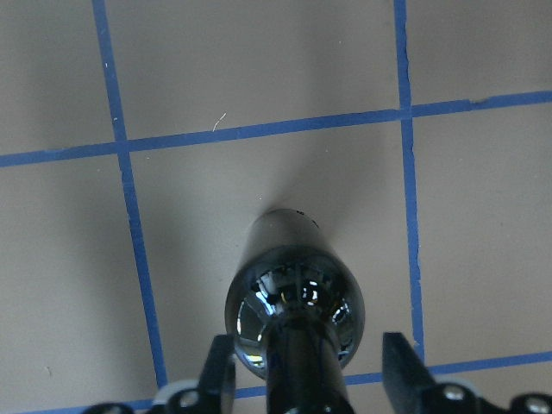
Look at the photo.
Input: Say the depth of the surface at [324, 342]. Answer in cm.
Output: Somewhere near 16.2 centimeters.
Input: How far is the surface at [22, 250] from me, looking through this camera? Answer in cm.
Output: The surface at [22, 250] sits about 35.1 centimeters away.
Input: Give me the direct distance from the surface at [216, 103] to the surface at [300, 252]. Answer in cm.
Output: Just about 17.9 centimeters.
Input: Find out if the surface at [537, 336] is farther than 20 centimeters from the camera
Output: Yes.
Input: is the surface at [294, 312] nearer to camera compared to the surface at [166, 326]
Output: Yes.
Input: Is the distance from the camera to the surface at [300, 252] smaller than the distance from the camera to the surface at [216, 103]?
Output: Yes.
